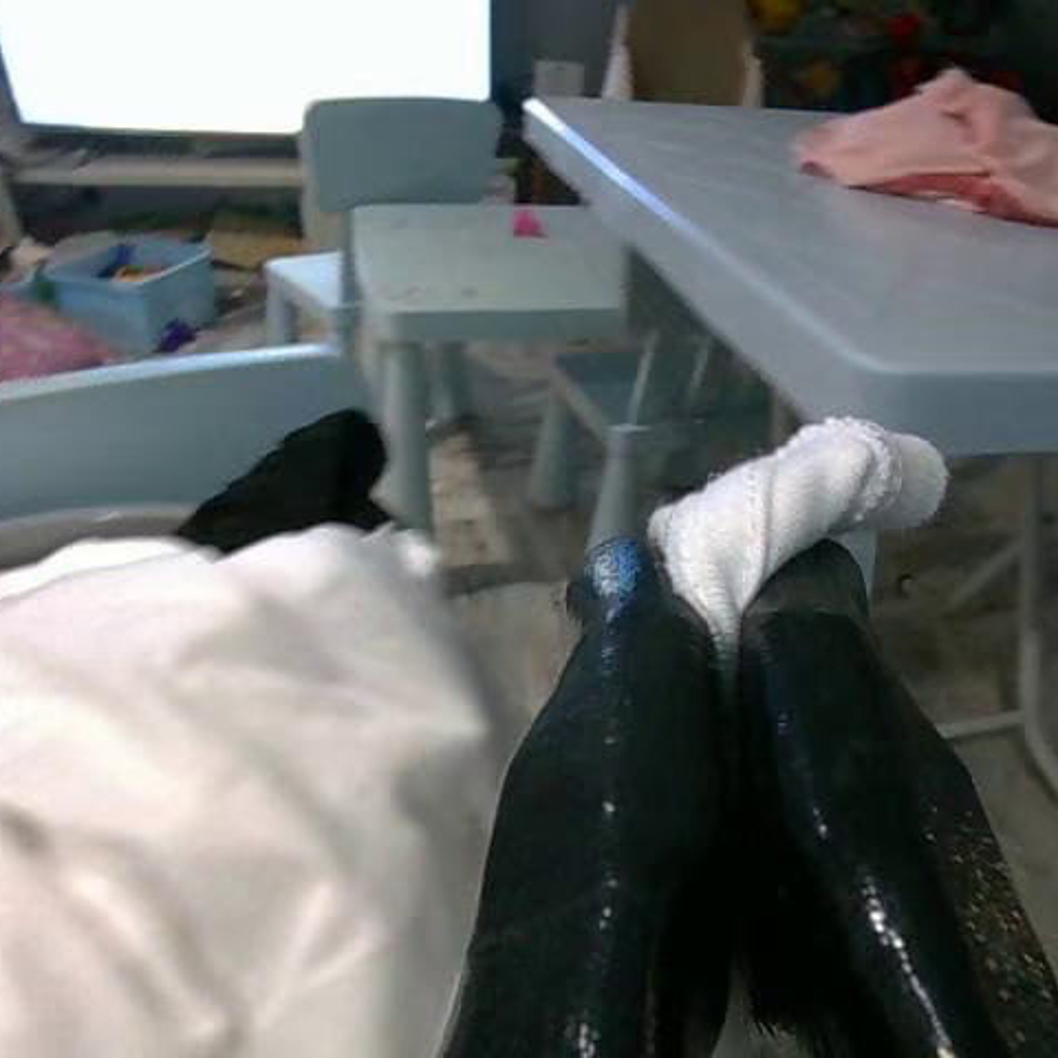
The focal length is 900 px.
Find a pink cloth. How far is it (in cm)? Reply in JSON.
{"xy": [962, 142], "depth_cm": 66.6}
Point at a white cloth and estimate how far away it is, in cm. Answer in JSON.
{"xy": [845, 474], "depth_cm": 8.8}
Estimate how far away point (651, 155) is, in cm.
78.0
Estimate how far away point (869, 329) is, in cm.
42.4
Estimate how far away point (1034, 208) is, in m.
0.650
